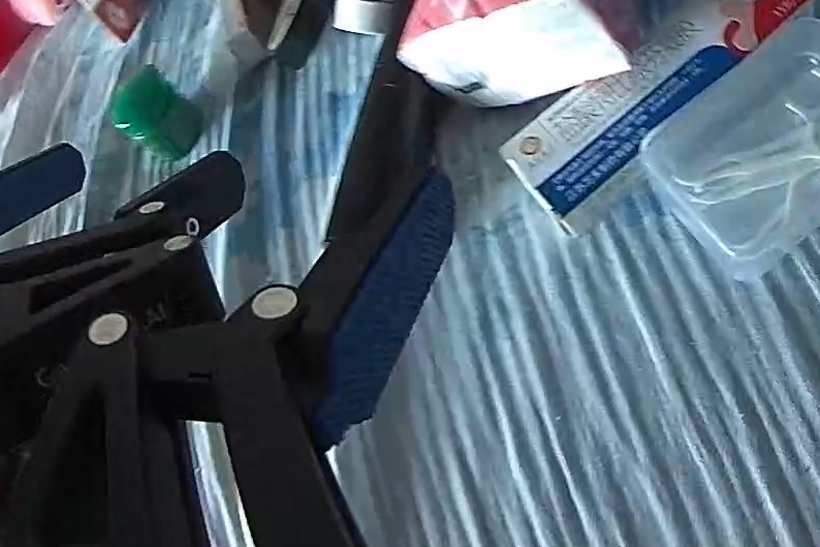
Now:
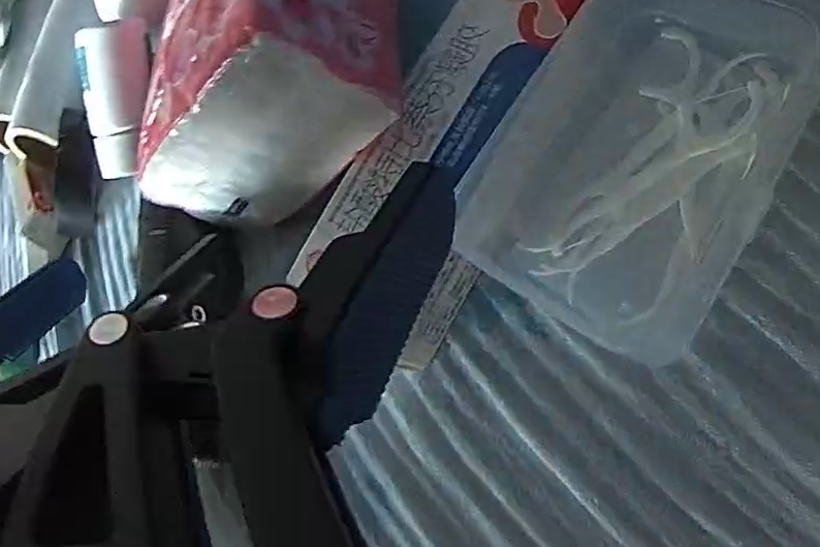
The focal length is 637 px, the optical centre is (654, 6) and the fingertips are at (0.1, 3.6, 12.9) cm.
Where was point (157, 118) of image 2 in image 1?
[439, 8]
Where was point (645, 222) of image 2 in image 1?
[762, 189]
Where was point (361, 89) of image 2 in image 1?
[616, 44]
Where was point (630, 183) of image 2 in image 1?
[761, 161]
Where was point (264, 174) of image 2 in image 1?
[509, 72]
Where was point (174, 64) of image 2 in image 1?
out of view
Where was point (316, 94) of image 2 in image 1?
[585, 38]
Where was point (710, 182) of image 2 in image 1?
[811, 178]
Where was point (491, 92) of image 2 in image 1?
[693, 72]
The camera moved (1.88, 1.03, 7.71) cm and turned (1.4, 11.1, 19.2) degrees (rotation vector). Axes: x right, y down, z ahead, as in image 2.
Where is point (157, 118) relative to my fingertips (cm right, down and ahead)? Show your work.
Same point in image 1: (439, 8)
Lens distortion: too large to triangulate
Estimated depth ~ 12.2 cm
Right of the camera ~ -12.5 cm
Down from the camera ~ 2.8 cm
Offset = (right, down, depth) - fingertips = (-12.5, 2.8, 12.2) - (0.1, 3.6, 12.9) = (-12.6, -0.8, -0.7) cm
Is that point where the fingertips would close? no
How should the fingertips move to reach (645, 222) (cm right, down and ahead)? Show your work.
Same point in image 1: (762, 189)
Lens distortion: too large to triangulate
Estimated depth ~ 14.1 cm
Right of the camera ~ -0.2 cm
Down from the camera ~ 5.0 cm
Offset = (right, down, depth) - fingertips = (-0.2, 5.0, 14.1) - (0.1, 3.6, 12.9) = (-0.3, 1.4, 1.2) cm
Is that point where the fingertips would close? maybe
